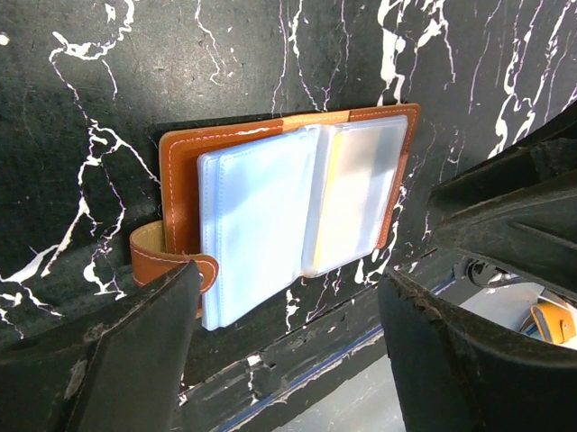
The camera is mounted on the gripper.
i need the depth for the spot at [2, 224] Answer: Approximately 0.137 m.
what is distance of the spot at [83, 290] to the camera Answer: Approximately 0.168 m.
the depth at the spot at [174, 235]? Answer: Approximately 0.169 m.
